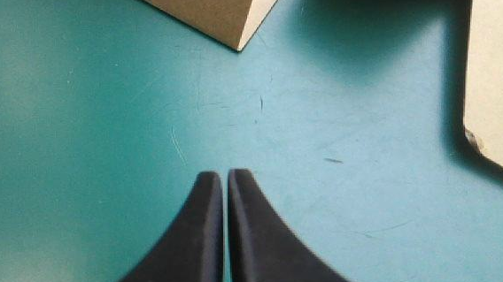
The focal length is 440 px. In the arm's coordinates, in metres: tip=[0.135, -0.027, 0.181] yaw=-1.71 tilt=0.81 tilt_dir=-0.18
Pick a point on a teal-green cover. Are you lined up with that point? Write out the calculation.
Teal-green cover: at (73, 119)
Spot straight below the gripper: (215, 245)
Gap right in the picture ≈ -0.081 m
Gap up in the picture ≈ 0.071 m
Picture right, in the arm's axes = (cos(yaw), sin(yaw)) = (cos(-1.71), sin(-1.71)) = (-0.139, -0.990)
Picture up, in the arm's axes = (-sin(yaw), cos(yaw)) = (0.990, -0.139)
Move = gap right * picture right + gap up * picture up = -0.081 * (-0.139, -0.990) + 0.071 * (0.990, -0.139) = (0.082, 0.070) m
New position = tip + move = (0.135, -0.027) + (0.082, 0.070) = (0.217, 0.043) m
Length of the move = sqrt(0.082^2 + 0.070^2) = 0.108 m
Lined up (within 0.02 m)? 0.108 >= 0.02, so no
